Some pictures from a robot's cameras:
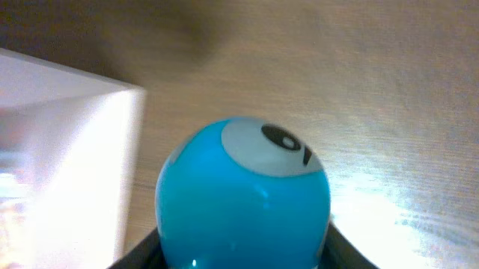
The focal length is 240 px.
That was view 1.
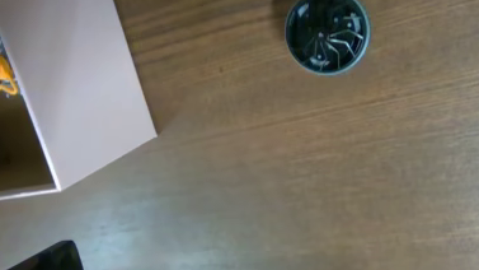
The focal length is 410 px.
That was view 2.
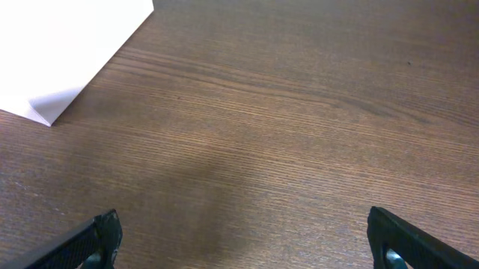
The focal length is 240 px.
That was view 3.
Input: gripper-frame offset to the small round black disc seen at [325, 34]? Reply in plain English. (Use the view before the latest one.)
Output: Relative to the jaws and in their own frame, the small round black disc seen at [325, 34] is 1.0 in to the right, 0.3 in up and 7.0 in forward.
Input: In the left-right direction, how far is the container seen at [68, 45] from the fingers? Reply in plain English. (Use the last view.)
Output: The lateral shift required before the jaws line up with the container seen at [68, 45] is 5.5 in to the left.
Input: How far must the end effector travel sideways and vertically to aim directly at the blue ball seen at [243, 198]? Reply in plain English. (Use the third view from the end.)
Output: Getting the TCP in line with the blue ball seen at [243, 198] takes 0.1 in to the right and 1.2 in up.
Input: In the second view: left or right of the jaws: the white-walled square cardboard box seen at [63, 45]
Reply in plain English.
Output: Horizontally, the white-walled square cardboard box seen at [63, 45] is offset from the gripper to the left.
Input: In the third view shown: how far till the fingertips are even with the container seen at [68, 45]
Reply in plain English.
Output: Depth-wise, along the approach, the container seen at [68, 45] lies in front of the fingers by 5.4 in.
